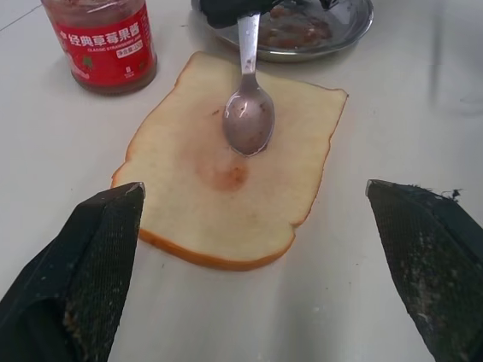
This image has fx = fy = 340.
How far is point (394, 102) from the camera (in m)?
0.229
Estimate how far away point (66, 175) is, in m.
0.185
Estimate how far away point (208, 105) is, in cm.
20.4
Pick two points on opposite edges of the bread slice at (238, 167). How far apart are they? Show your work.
Physical span ≈ 10.3 cm
Endpoints: (135, 135), (317, 192)
Apparent span = √((317 − 135)² + (192 − 135)²) = 191 px
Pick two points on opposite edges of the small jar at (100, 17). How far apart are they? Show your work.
Physical span ≈ 5.4 cm
Endpoints: (55, 31), (145, 5)
Apparent span = √((145 − 55)² + (31 − 5)²) = 94 px
